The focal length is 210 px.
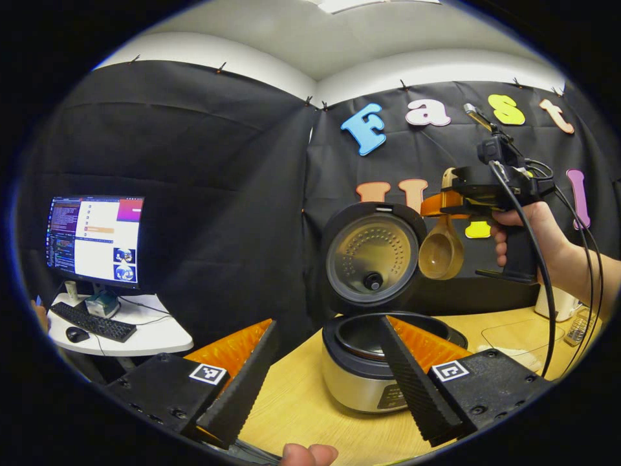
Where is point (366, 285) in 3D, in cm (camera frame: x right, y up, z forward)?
(10.7, -11.5, 37.3)

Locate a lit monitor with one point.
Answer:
[93,239]

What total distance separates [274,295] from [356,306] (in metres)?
0.595

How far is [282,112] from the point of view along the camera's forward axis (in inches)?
36.82

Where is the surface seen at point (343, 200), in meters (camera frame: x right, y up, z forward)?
(0.147, 0.166, 0.910)

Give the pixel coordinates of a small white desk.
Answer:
(158,336)

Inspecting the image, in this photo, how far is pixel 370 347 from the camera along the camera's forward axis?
0.318 m

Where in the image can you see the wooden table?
(300, 408)

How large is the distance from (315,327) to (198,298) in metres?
0.564

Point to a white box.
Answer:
(561,301)

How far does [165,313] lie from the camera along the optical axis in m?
0.498

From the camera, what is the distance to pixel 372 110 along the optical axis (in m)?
0.870

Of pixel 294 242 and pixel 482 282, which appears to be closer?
pixel 482 282

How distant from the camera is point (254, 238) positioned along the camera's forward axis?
2.833 feet

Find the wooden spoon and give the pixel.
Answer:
(441, 254)

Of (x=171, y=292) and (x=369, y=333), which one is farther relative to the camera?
(x=171, y=292)

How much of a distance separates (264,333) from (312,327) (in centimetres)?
92.8

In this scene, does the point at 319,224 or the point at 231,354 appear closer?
the point at 231,354

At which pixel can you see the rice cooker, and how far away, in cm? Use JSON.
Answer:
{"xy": [358, 388], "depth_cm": 19.0}

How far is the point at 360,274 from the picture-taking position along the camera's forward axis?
378mm

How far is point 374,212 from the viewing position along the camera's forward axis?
1.105 feet

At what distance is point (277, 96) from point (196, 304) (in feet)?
4.046

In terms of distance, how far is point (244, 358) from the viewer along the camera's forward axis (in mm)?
85
